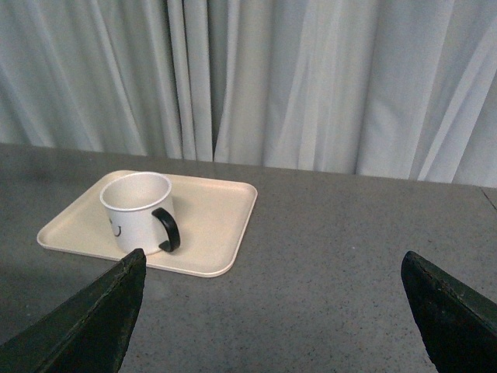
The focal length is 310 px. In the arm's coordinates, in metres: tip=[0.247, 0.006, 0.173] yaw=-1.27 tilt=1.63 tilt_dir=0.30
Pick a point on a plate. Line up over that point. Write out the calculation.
Plate: at (217, 225)
Spot straight below the gripper: below the picture
Gap right in the picture ~ -0.060 m
Gap up in the picture ~ 0.335 m
Picture right, in the arm's axes = (cos(yaw), sin(yaw)) = (cos(-1.27), sin(-1.27)) = (0.296, -0.955)
Picture up, in the arm's axes = (-sin(yaw), cos(yaw)) = (0.955, 0.296)
Move = gap right * picture right + gap up * picture up = -0.060 * (0.296, -0.955) + 0.335 * (0.955, 0.296) = (0.302, 0.156) m
Goal = tip + move = (0.247, 0.006) + (0.302, 0.156) = (0.549, 0.162) m
Length of the move = sqrt(0.302**2 + 0.156**2) = 0.340 m
Already lined up (within 0.02 m)? 0.340 >= 0.02, so no
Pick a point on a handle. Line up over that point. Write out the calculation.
Handle: at (168, 229)
Spot straight below the gripper: below the picture
Gap right in the picture ~ -0.113 m
Gap up in the picture ~ 0.249 m
Picture right, in the arm's axes = (cos(yaw), sin(yaw)) = (cos(-1.27), sin(-1.27)) = (0.296, -0.955)
Picture up, in the arm's axes = (-sin(yaw), cos(yaw)) = (0.955, 0.296)
Move = gap right * picture right + gap up * picture up = -0.113 * (0.296, -0.955) + 0.249 * (0.955, 0.296) = (0.204, 0.182) m
Goal = tip + move = (0.247, 0.006) + (0.204, 0.182) = (0.451, 0.188) m
Length of the move = sqrt(0.204**2 + 0.182**2) = 0.273 m
Already lined up (within 0.02 m)? 0.273 >= 0.02, so no
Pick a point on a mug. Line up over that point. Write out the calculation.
Mug: at (138, 211)
Spot straight below the gripper: below the picture
Gap right in the picture ~ -0.147 m
Gap up in the picture ~ 0.251 m
Picture right, in the arm's axes = (cos(yaw), sin(yaw)) = (cos(-1.27), sin(-1.27)) = (0.296, -0.955)
Picture up, in the arm's axes = (-sin(yaw), cos(yaw)) = (0.955, 0.296)
Move = gap right * picture right + gap up * picture up = -0.147 * (0.296, -0.955) + 0.251 * (0.955, 0.296) = (0.196, 0.215) m
Goal = tip + move = (0.247, 0.006) + (0.196, 0.215) = (0.443, 0.221) m
Length of the move = sqrt(0.196**2 + 0.215**2) = 0.291 m
Already lined up (within 0.02 m)? 0.291 >= 0.02, so no
